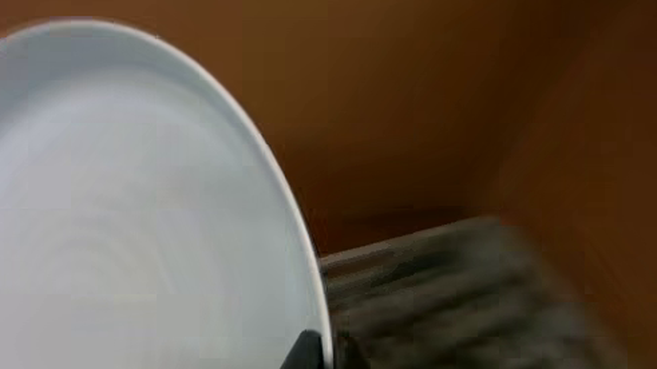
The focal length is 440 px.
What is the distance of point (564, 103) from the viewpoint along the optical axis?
21.08 inches

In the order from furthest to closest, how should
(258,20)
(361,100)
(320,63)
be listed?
(361,100) → (320,63) → (258,20)

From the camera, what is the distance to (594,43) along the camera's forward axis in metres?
0.49

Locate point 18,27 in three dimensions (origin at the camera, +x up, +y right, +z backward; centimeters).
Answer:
(11.2, -22.1, -30.6)

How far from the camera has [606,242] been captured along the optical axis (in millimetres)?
503

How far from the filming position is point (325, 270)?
45.9cm

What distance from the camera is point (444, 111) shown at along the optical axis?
526 mm

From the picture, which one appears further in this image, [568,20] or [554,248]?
[554,248]

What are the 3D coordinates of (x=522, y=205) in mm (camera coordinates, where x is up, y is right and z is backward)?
(-29, 269, -602)

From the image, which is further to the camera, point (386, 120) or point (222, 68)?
point (386, 120)

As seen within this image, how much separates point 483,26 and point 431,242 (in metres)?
0.24

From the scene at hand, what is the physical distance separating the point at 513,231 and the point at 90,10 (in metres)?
0.52

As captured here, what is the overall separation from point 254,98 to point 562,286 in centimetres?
41.9

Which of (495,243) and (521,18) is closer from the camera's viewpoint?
(521,18)

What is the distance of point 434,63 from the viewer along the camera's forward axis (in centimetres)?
46.5

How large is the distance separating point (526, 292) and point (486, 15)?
13.25 inches

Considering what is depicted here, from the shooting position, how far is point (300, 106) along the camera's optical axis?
1.475ft

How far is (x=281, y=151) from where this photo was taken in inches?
19.16

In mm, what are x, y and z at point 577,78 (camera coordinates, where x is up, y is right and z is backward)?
(126, 295, -516)

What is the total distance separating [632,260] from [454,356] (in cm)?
22.5

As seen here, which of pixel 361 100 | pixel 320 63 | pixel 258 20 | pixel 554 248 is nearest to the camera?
pixel 258 20

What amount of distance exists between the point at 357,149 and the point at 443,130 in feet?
0.38

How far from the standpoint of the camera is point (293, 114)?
1.488 ft
